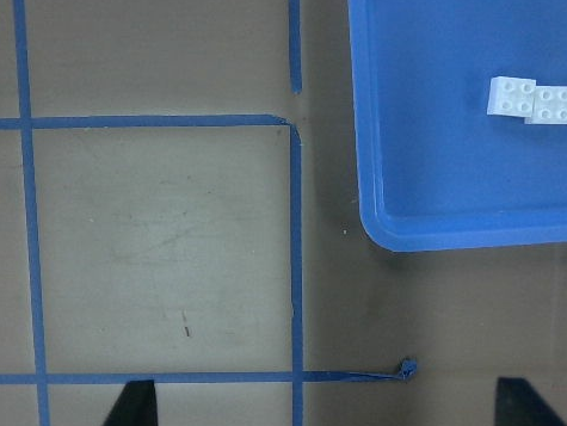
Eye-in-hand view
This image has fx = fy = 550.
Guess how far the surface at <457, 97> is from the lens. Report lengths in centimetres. 48.6 cm
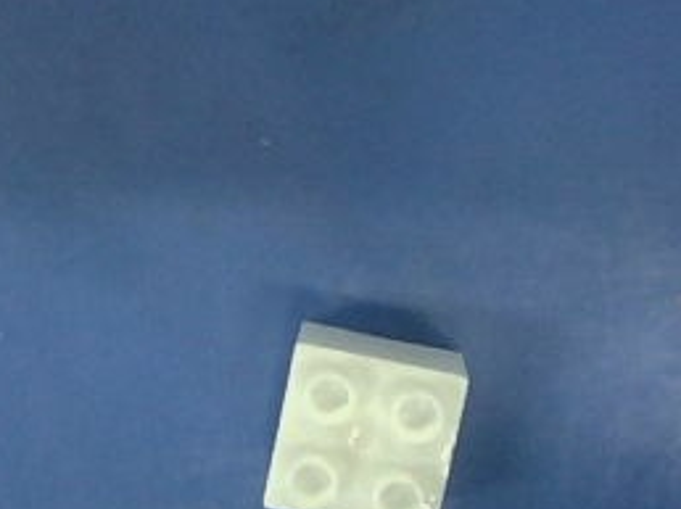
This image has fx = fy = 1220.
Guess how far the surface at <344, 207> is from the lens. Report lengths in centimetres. 24.0 cm
